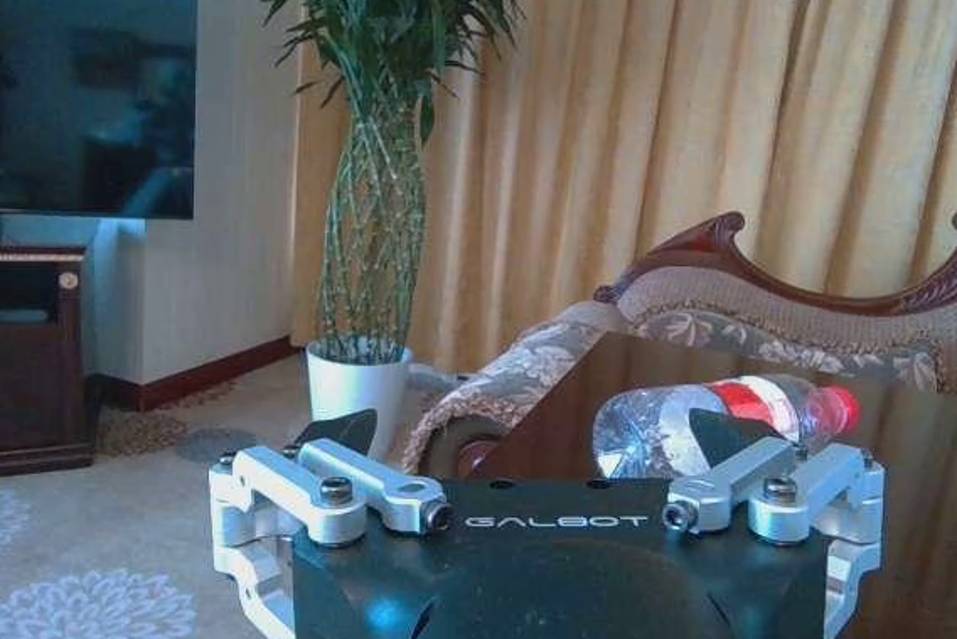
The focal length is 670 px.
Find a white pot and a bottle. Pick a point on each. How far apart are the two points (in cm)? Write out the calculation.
White pot: at (342, 390), depth ~ 196.3 cm
Bottle: at (642, 437), depth ~ 36.6 cm
Difference in the image plane ~ 61.1 cm
Depth difference = 196.3 - 36.6 = 159.7 cm
Total distance = sqrt(difference in the image plane**2 + depth difference**2) = sqrt(61.1**2 + 159.7**2) = 171.0 cm
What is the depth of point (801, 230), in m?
2.231
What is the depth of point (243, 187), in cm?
256.2
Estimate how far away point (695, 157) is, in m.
2.315
